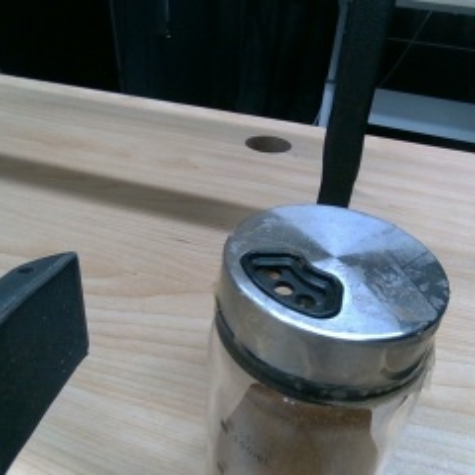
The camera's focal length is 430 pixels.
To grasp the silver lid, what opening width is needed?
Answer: 4.8 centimeters
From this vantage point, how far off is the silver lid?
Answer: 9.6 centimeters
